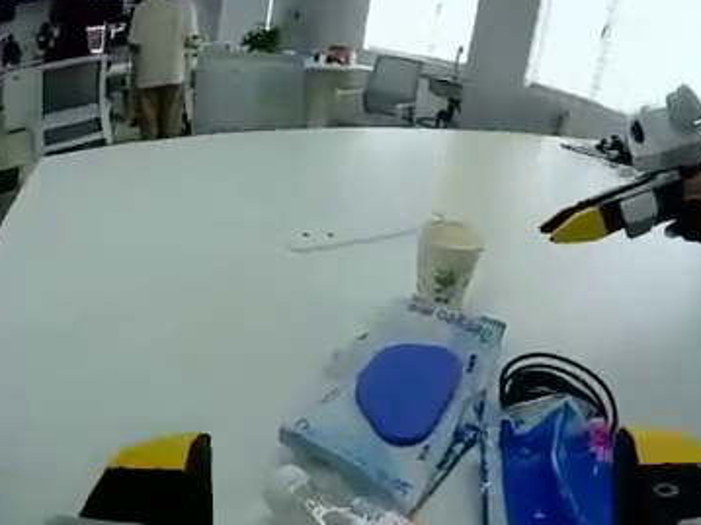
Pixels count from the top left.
- point (551, 90)-point (291, 40) closer to camera: point (551, 90)
- nearer the camera, point (221, 186) or point (391, 22): point (221, 186)
- estimated 3D distance, point (700, 2) to point (291, 40) (m): 5.57
- far object point (700, 2) vs point (215, 256): point (700, 2)
- point (448, 157) observed depth (m): 0.99
